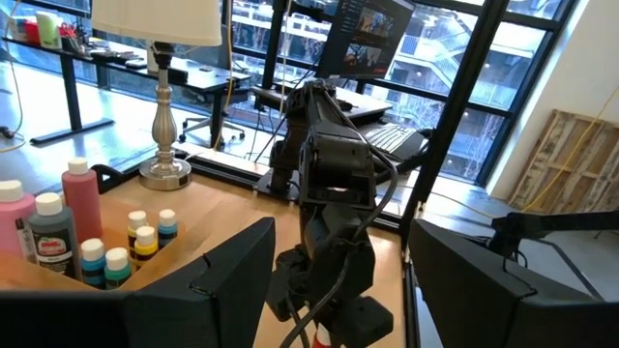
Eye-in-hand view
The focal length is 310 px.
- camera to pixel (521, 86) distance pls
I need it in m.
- 3.20 meters.
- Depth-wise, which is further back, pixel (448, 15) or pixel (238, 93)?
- Pixel (448, 15).
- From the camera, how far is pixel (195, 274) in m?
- 0.07 meters.
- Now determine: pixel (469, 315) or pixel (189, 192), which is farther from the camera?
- Pixel (189, 192).
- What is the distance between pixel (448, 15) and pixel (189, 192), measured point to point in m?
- 3.24 meters.
